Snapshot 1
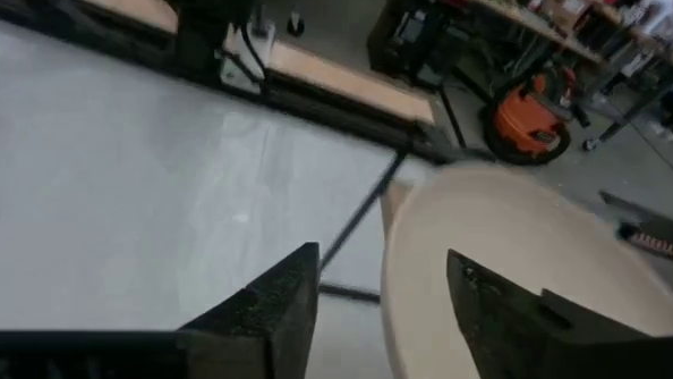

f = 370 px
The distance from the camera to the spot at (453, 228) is 206 millimeters.
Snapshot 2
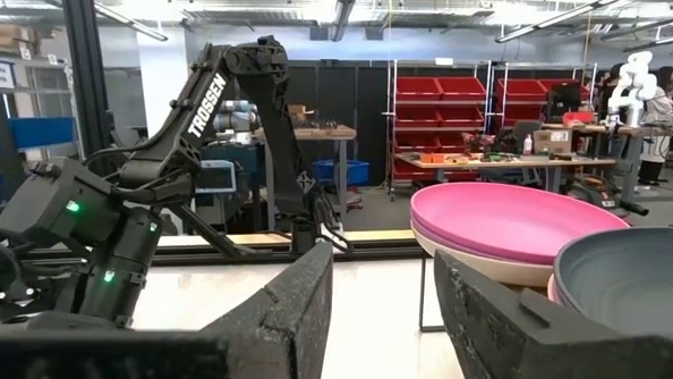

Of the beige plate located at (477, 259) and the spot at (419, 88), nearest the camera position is the beige plate located at (477, 259).
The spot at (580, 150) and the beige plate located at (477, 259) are 3554 millimeters apart.
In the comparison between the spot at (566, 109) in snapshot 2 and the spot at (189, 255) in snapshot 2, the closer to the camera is the spot at (189, 255) in snapshot 2.
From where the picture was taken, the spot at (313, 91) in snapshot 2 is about 3850 millimeters away.
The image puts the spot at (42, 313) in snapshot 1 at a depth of 231 millimeters.
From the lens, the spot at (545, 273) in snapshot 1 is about 229 millimeters away.
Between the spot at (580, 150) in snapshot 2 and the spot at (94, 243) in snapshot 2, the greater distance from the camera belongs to the spot at (580, 150) in snapshot 2.
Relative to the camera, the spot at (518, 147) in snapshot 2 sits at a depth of 3178 millimeters.
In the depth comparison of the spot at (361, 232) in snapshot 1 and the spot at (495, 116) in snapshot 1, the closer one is the spot at (361, 232) in snapshot 1.
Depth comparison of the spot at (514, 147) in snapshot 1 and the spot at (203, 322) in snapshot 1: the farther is the spot at (514, 147) in snapshot 1.
